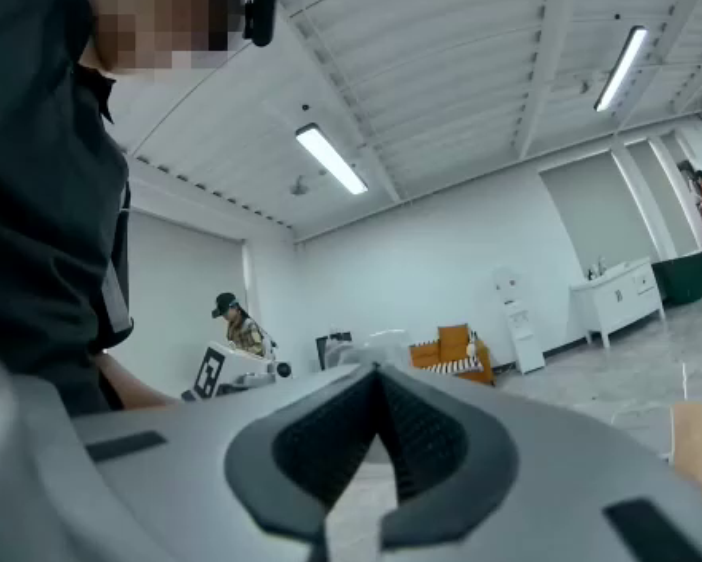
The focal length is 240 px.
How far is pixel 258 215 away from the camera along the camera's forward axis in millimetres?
3581

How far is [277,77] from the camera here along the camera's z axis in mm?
1478

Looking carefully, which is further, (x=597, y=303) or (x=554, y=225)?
(x=554, y=225)

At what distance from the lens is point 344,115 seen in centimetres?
180.1

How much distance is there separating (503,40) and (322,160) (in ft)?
6.52

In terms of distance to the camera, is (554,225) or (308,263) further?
(308,263)

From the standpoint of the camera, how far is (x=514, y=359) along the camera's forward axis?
9.068 feet

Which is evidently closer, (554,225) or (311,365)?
(554,225)

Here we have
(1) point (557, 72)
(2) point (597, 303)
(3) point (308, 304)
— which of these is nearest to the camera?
(1) point (557, 72)

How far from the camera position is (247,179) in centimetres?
268.0

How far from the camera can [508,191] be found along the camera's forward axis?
2949mm

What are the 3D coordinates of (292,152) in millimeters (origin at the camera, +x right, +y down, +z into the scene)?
(-670, -1384, 2378)

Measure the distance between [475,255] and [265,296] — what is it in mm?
3093

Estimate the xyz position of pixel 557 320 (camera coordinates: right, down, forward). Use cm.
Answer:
(272.2, 61.3, 253.7)

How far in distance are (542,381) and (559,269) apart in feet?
5.16

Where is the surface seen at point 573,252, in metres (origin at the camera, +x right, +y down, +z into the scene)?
(3.063, -0.317, 2.494)

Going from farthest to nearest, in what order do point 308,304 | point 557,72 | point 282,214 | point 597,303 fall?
point 308,304, point 282,214, point 597,303, point 557,72

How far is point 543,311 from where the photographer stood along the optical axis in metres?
2.64

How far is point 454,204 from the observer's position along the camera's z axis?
330.3 centimetres

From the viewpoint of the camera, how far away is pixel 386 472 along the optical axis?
1643mm

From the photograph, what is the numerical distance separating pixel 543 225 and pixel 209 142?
4.25 meters

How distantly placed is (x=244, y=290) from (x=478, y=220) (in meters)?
3.56

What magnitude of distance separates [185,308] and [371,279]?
2.57 meters
